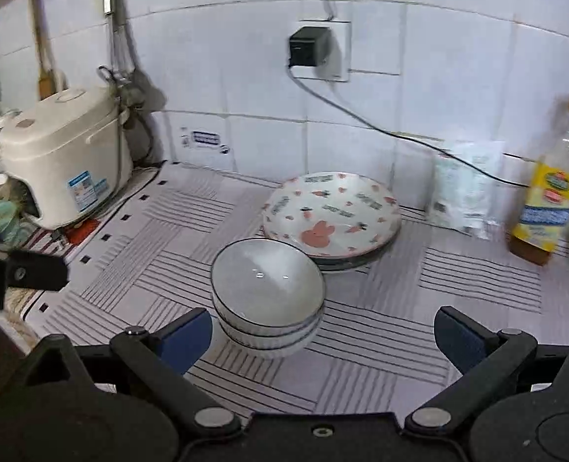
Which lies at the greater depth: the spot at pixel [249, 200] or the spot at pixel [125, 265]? spot at pixel [249, 200]
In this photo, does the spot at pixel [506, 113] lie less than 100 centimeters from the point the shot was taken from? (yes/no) Yes.
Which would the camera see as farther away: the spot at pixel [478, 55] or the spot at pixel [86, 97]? spot at pixel [86, 97]
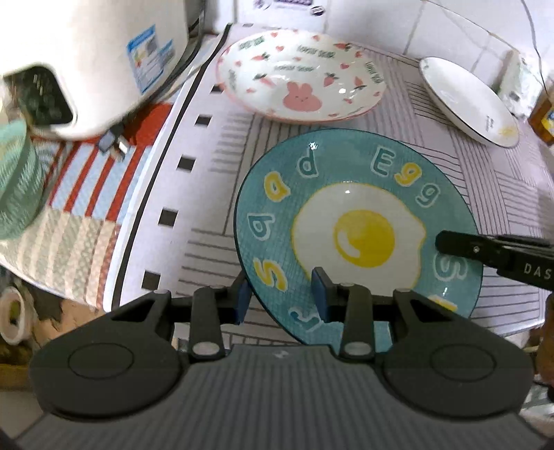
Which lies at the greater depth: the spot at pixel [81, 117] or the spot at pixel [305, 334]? spot at pixel [81, 117]
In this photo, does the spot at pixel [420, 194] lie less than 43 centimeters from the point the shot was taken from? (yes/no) Yes.
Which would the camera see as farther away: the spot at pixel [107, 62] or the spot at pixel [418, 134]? spot at pixel [418, 134]
